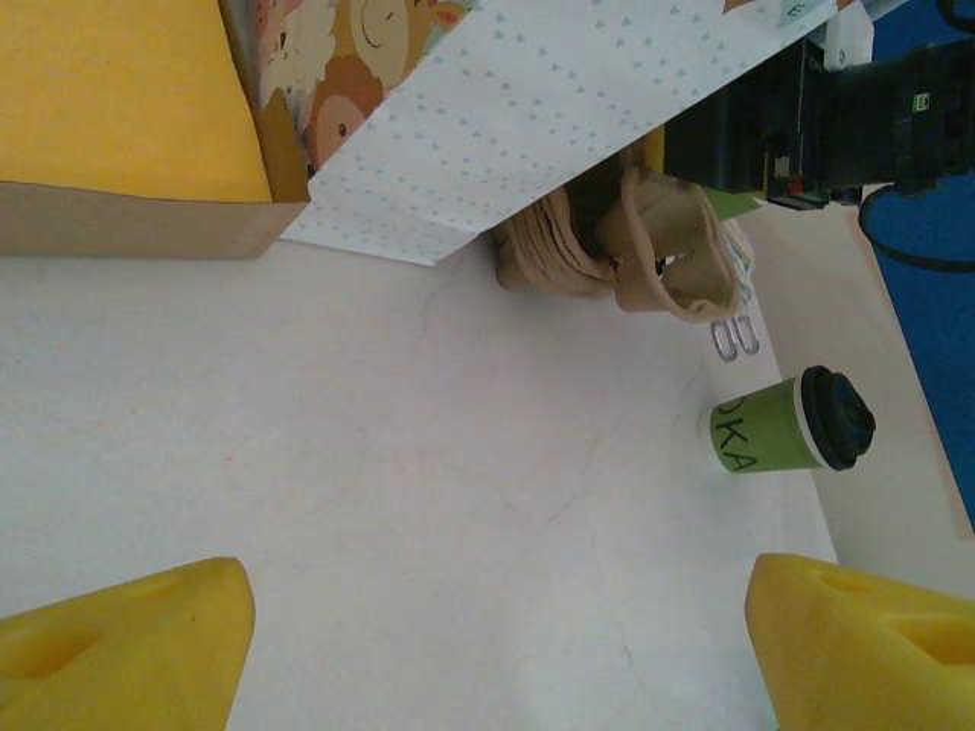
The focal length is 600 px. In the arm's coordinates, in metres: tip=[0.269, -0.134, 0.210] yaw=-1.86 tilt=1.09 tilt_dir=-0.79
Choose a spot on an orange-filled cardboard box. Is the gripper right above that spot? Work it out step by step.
Orange-filled cardboard box: at (49, 220)
Going straight down, the gripper lands at: (145, 623)
Error right in the image ≈ -0.070 m
Error up in the image ≈ 0.128 m
Image right, in the arm's axes = (cos(yaw), sin(yaw)) = (cos(-1.86), sin(-1.86)) = (-0.285, -0.958)
Image up, in the arm's axes = (-sin(yaw), cos(yaw)) = (0.958, -0.285)
Move = error right × image right + error up × image up = -0.070 × (-0.285, -0.958) + 0.128 × (0.958, -0.285) = (0.143, 0.031) m
Target = tip + move = (0.269, -0.134) + (0.143, 0.031) = (0.412, -0.103) m
Length of the move = √(0.143² + 0.031²) = 0.146 m
Lined up (within 0.02 m)? 0.146 ≥ 0.02, so no
